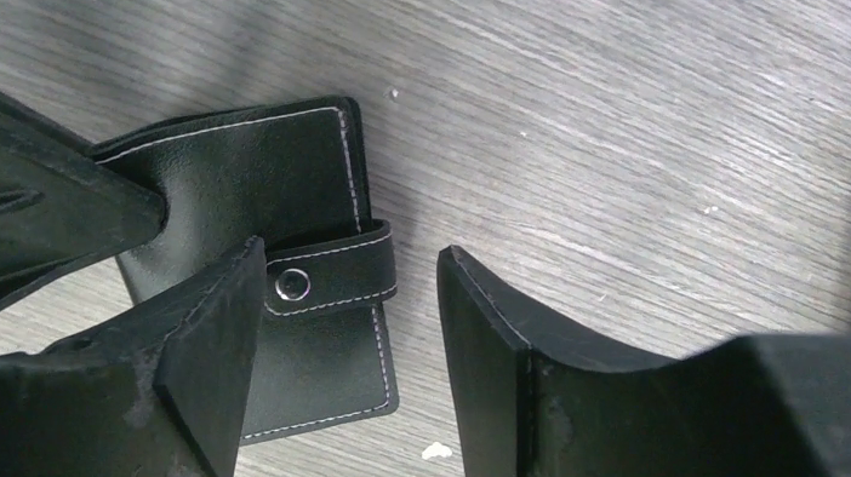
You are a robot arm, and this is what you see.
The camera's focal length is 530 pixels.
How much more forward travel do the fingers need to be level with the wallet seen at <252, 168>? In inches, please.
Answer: Approx. 0.6 in.
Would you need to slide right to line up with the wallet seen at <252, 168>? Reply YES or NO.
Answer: NO.
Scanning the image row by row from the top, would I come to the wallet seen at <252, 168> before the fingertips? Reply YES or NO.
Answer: YES.
